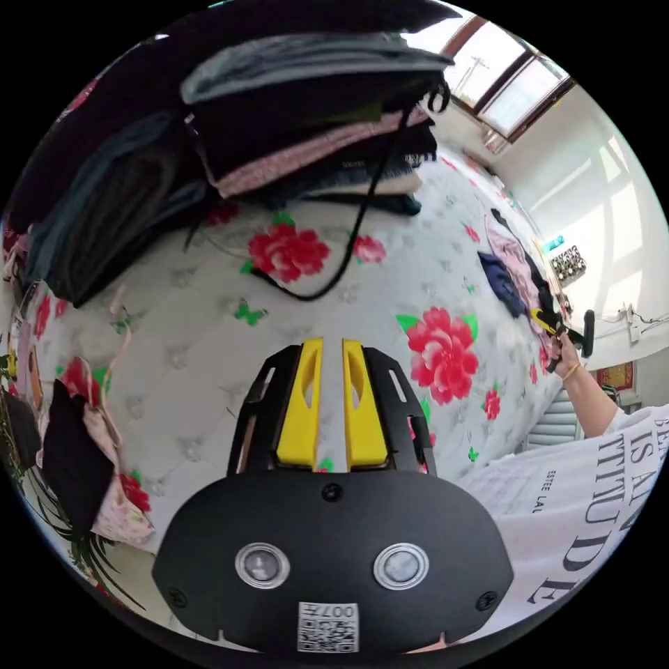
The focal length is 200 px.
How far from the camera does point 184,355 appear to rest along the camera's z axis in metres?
0.268

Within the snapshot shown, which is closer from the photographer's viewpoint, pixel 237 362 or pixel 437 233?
pixel 237 362

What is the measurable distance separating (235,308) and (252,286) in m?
0.050

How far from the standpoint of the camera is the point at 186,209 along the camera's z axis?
27.4 centimetres

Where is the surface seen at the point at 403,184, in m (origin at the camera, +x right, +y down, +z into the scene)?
(0.175, -0.414, 0.406)

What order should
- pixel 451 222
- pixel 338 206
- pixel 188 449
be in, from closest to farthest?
pixel 188 449 → pixel 338 206 → pixel 451 222

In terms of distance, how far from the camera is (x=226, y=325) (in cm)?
29.9

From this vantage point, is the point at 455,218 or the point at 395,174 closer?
the point at 395,174

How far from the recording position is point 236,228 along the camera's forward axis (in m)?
0.350

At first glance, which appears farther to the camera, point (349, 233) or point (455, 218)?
point (455, 218)

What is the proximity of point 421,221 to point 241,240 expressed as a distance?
511 millimetres

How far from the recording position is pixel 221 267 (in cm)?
32.2

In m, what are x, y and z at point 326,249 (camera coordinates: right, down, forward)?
(-0.024, -0.191, 0.388)

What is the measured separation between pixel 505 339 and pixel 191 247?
86.8 centimetres

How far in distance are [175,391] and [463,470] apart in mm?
596

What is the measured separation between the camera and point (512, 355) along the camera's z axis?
1.560 ft

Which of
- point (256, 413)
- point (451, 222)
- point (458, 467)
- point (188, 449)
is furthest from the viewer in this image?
point (451, 222)

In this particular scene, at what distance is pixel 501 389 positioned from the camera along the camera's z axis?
419 millimetres

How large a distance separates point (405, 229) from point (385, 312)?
284 millimetres

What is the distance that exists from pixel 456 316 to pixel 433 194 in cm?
54.9

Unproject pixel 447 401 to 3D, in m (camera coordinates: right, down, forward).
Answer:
(0.233, 0.130, 0.367)

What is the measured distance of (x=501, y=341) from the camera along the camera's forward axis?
1.536 feet

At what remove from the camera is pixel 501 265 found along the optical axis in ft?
1.815
